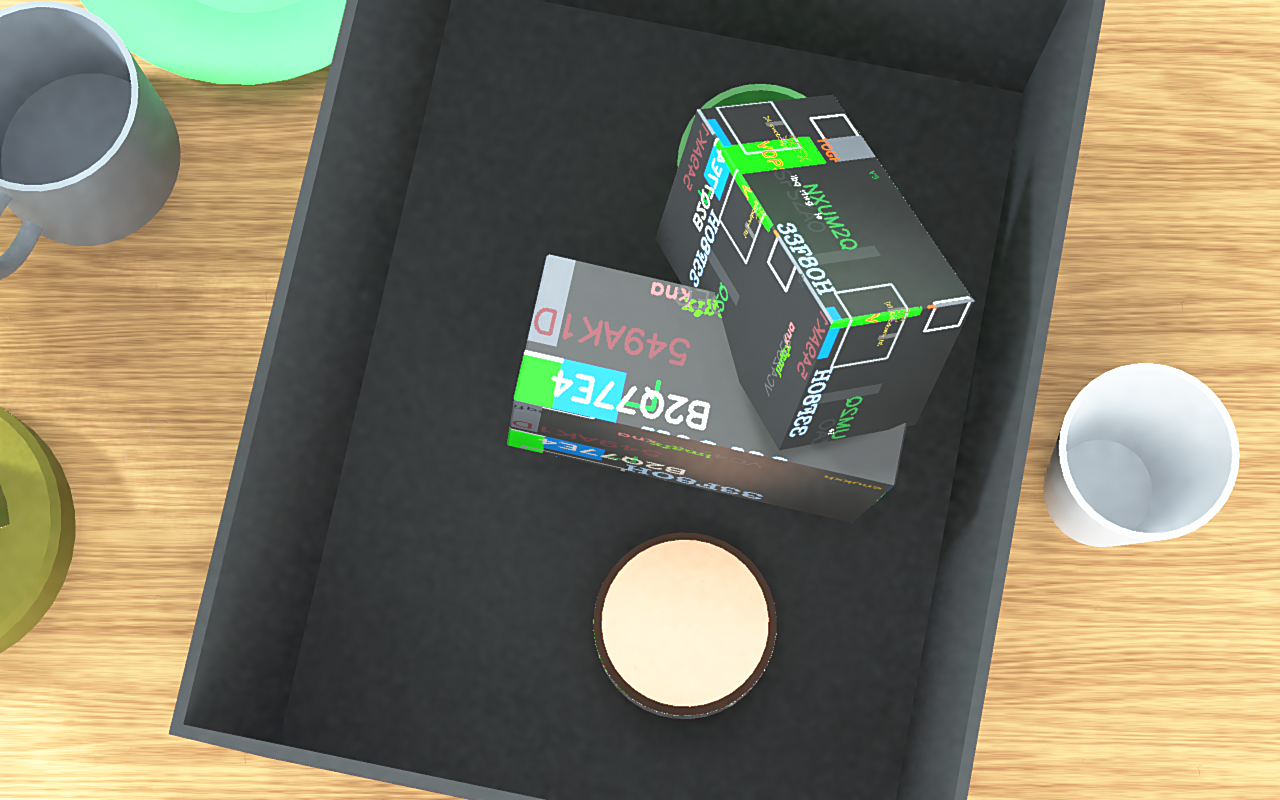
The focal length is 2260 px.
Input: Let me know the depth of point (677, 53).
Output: 113.3 centimeters.
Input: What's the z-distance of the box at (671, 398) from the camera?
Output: 93.7 centimeters.
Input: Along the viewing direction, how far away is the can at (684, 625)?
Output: 104.2 centimeters.
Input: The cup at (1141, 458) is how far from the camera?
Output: 108.9 centimeters.
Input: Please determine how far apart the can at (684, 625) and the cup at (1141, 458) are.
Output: 23.9 centimeters.
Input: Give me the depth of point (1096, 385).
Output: 98.9 centimeters.
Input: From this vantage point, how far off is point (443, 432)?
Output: 109.6 centimeters.
